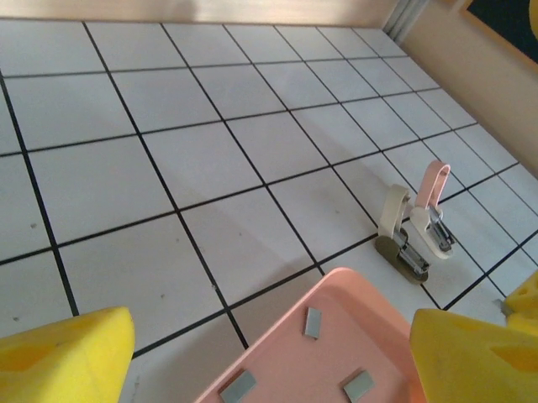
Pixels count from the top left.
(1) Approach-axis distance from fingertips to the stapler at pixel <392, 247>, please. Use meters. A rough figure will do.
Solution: ~0.22 m
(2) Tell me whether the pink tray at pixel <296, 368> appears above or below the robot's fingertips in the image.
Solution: below
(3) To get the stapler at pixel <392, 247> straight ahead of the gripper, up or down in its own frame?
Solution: down
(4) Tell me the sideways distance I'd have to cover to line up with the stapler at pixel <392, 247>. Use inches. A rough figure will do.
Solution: right 5 in
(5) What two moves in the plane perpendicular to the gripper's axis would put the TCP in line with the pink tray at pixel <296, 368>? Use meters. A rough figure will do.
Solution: right 0.02 m and down 0.16 m
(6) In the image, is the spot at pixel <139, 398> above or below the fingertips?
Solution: below
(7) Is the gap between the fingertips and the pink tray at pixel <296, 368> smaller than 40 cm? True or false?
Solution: true
